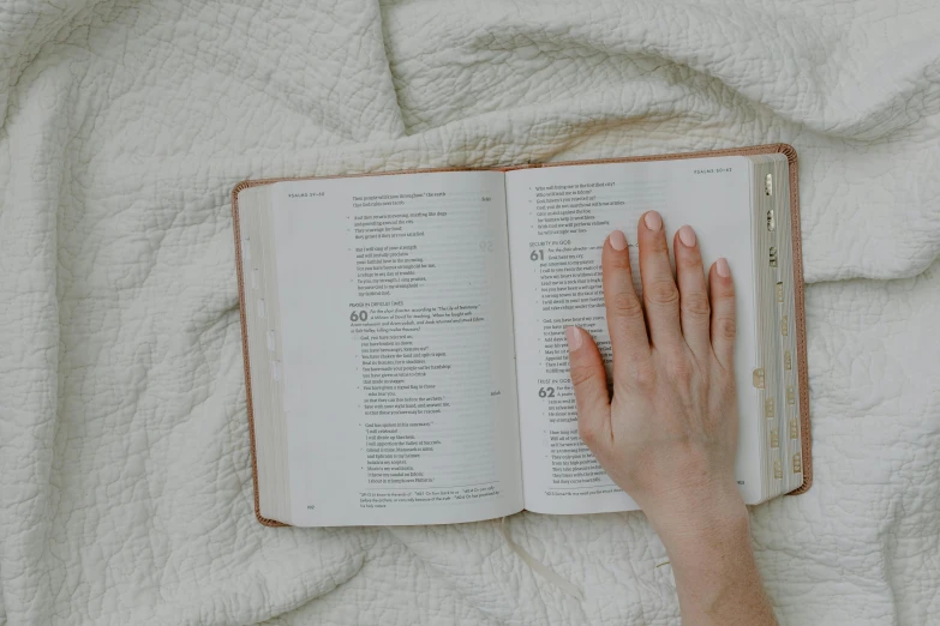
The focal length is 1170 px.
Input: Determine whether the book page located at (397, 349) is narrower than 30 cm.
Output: yes
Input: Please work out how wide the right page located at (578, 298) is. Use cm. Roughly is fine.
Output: 14
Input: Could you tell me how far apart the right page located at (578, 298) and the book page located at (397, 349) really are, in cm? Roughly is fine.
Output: 11
